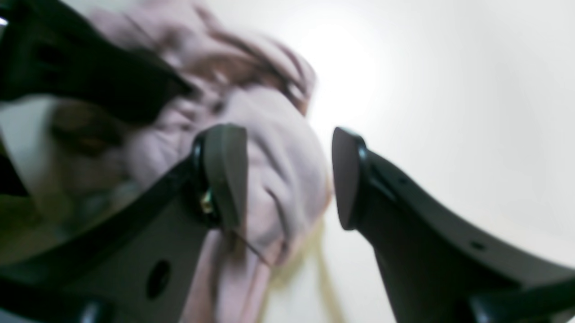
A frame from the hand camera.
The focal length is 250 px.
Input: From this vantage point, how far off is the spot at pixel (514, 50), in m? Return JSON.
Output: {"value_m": 0.178}
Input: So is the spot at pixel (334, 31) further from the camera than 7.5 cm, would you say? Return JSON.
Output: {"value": true}
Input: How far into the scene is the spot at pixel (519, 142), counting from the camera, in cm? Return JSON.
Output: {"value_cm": 16.8}
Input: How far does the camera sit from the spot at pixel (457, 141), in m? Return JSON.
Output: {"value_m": 0.170}
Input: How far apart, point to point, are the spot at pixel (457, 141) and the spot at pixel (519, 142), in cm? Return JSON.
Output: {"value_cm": 4.2}
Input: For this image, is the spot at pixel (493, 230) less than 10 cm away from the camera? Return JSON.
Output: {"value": false}
